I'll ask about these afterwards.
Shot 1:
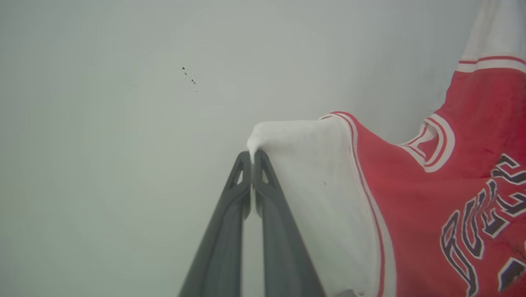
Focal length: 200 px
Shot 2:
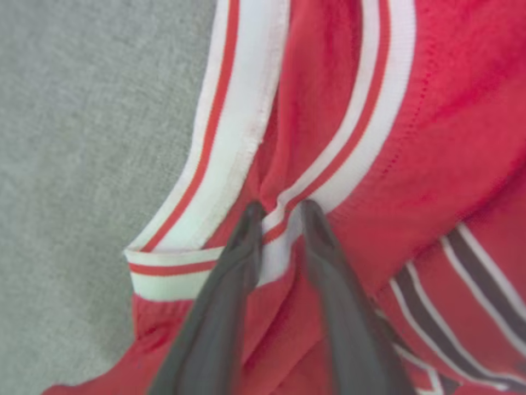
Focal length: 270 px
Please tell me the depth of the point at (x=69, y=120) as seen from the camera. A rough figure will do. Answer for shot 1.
336 millimeters.
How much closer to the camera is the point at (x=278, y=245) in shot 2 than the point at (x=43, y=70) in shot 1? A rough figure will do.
217 millimeters.
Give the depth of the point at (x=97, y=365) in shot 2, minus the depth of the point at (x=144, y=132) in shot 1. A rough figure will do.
-256 millimeters.
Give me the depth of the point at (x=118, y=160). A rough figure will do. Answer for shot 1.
380 millimeters.
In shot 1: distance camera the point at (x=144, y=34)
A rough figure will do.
341 millimeters.
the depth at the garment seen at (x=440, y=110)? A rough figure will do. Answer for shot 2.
72 millimeters.
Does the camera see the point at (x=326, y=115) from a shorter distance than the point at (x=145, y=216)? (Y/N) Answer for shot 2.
Y.
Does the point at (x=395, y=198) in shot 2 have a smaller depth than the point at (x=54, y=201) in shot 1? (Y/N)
Y.
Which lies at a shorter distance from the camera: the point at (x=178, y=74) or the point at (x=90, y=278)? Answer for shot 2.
The point at (x=178, y=74).
